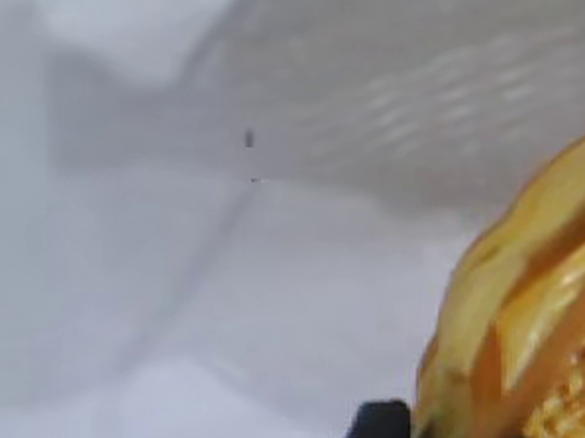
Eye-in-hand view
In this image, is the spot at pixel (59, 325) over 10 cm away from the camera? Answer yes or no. Yes
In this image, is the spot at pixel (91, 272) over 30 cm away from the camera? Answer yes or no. No
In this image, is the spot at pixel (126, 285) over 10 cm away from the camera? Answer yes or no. Yes
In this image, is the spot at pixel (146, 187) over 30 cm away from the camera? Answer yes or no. No
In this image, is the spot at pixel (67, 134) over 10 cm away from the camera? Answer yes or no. Yes
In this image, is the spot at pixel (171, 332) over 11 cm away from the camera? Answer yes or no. Yes
